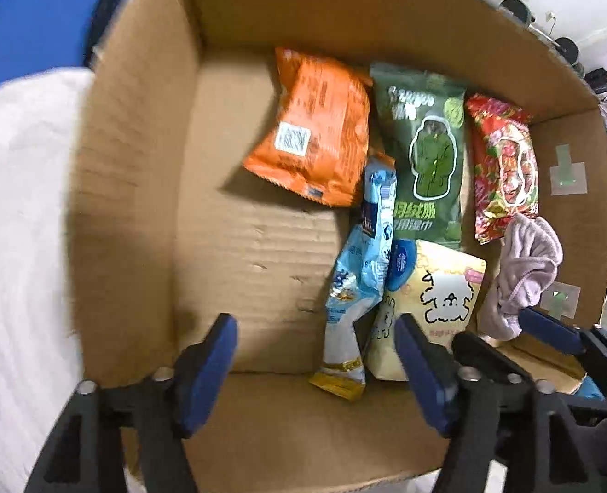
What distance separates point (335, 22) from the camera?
0.130 metres

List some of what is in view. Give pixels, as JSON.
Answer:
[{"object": "white cloth", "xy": [3, 227]}]

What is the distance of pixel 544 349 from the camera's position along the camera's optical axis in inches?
6.70

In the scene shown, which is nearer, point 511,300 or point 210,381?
point 210,381

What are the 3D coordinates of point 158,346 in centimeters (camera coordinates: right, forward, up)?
(-8.6, 14.5, -5.9)

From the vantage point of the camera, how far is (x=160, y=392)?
0.067 metres

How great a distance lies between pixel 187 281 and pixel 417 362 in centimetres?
14.4

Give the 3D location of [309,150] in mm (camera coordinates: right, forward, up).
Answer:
(3, 155, 55)

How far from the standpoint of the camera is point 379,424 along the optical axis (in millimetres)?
132

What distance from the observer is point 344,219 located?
188 mm

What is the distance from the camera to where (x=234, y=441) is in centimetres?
11.1

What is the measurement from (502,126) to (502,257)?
0.356ft

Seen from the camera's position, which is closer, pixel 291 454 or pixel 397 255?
pixel 291 454

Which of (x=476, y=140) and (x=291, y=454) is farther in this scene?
(x=476, y=140)

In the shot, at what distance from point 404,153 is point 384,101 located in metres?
0.039

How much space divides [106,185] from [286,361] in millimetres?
158

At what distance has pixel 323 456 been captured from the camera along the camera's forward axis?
0.106 meters

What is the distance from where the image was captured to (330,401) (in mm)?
156
